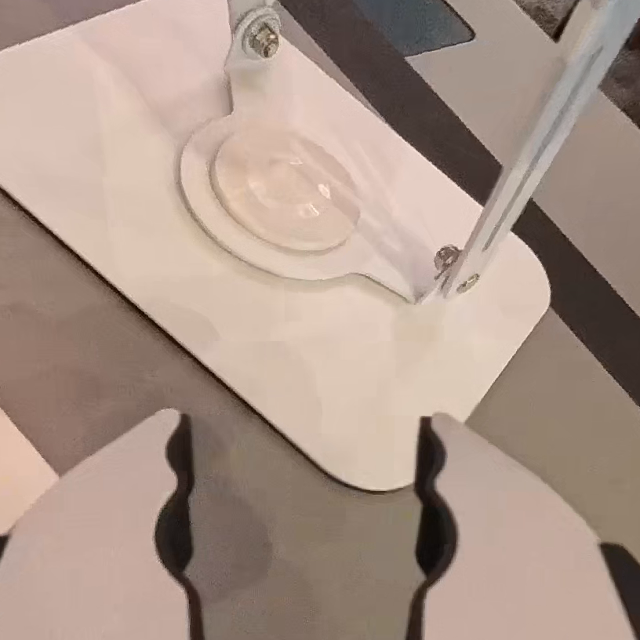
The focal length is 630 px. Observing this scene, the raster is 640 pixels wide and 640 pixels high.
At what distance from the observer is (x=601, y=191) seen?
0.379m

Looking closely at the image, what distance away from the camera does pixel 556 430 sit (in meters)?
0.260

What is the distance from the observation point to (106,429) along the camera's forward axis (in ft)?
0.629

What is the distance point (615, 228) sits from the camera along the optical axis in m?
0.362

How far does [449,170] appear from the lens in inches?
13.32
